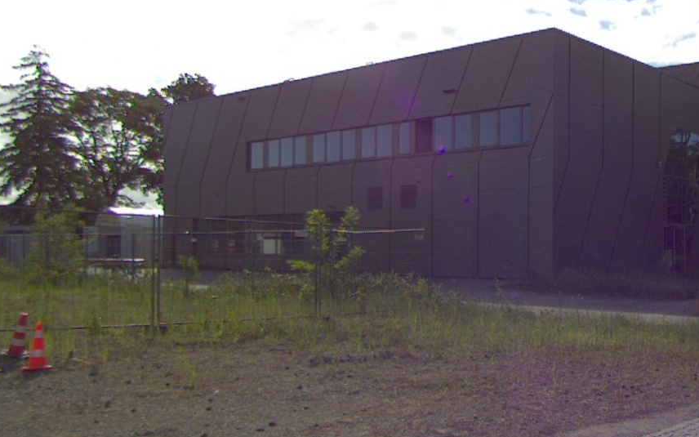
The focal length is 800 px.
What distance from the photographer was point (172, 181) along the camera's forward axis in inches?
2088

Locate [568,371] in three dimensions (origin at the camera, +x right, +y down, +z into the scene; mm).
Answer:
(2640, 1778, 9425)

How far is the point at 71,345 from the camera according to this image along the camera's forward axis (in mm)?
10743

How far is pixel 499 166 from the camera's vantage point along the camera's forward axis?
111 ft

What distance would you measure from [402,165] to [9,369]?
29.8m

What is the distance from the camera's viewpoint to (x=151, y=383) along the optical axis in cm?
866

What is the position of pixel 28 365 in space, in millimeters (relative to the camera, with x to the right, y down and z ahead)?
(-3442, 1558, 9508)

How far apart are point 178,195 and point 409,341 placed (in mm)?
41518

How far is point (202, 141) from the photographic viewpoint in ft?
166

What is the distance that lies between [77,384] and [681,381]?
637cm

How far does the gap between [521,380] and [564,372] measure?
2.36 feet

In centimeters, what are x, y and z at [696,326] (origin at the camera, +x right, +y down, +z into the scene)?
(615, 184, 1349)

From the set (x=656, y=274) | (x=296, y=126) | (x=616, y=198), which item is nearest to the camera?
(x=656, y=274)

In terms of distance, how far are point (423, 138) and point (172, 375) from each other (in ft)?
111

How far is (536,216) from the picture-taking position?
3217cm

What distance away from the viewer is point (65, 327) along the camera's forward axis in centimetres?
1331

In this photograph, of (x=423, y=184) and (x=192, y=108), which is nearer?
(x=423, y=184)

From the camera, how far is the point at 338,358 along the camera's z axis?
10.2m

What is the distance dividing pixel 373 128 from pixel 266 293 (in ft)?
71.3

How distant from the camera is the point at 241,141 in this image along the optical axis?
47679 mm

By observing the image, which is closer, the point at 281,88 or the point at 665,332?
the point at 665,332

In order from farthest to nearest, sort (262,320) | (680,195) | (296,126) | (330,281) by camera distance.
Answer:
(296,126) > (680,195) > (330,281) > (262,320)

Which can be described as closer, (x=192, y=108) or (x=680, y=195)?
(x=680, y=195)
